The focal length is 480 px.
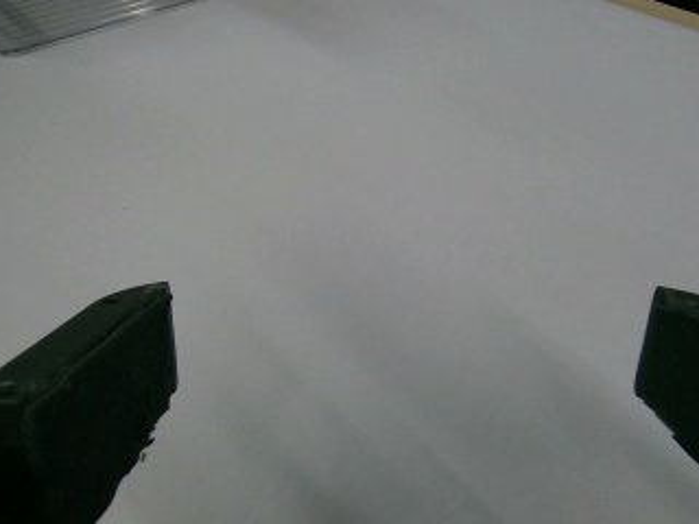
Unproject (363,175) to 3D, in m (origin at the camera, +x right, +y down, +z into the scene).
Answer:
(0.007, -0.039, 0.216)

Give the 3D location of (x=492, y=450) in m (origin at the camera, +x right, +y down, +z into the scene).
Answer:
(0.042, 0.055, 0.138)

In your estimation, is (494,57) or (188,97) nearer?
(188,97)

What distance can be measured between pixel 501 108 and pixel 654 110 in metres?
0.084

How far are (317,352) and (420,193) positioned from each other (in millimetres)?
89

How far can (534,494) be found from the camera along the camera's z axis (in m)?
0.130

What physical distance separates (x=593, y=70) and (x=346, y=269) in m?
0.212

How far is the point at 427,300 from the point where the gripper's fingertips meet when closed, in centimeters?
6.3

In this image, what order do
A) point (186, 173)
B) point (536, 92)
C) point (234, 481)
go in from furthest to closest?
point (536, 92), point (186, 173), point (234, 481)

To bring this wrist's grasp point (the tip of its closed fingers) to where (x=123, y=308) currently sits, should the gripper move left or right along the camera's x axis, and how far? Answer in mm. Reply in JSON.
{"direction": "left", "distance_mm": 48}

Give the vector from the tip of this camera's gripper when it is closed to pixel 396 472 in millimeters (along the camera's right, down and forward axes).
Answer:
(2, 53, 22)

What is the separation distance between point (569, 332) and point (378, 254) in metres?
0.074

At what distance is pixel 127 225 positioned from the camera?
0.639 feet

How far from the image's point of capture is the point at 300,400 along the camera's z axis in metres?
0.148

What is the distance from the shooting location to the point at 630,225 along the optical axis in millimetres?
196

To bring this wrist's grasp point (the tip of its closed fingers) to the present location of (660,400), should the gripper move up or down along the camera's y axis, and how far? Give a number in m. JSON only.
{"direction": "down", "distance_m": 0.018}

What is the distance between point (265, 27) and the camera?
310 millimetres

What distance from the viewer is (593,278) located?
178 mm

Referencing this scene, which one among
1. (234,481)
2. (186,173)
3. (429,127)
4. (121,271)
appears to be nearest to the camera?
(234,481)

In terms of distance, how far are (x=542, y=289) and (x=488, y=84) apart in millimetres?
145

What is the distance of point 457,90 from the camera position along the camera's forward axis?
0.263m

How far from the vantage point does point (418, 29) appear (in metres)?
0.311

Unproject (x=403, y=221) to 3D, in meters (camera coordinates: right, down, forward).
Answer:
(0.022, -0.017, 0.198)

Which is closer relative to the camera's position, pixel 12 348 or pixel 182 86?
pixel 12 348

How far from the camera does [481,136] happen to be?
0.236 meters

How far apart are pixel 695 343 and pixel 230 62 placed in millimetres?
275

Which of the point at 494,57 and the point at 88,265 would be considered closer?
the point at 88,265
